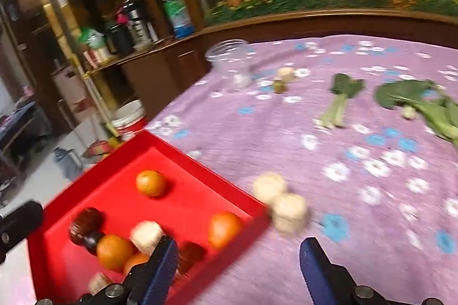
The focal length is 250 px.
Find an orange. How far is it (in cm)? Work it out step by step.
Pixel: (150, 183)
Opposite edges: (151, 170), (151, 197)
Size in the image = 197 - 170 = 27 px
Actual size ≈ 3.0 cm
Distance from the camera = focal length × actual size / size in the image = 250 × 3.0 / 27 = 27.8 cm
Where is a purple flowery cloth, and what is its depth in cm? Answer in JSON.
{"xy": [416, 221], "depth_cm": 17.9}
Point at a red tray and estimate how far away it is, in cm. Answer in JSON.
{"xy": [63, 267], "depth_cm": 23.7}
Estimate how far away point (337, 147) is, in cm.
27.0
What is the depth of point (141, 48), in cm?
137.8
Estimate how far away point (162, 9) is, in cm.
127.2
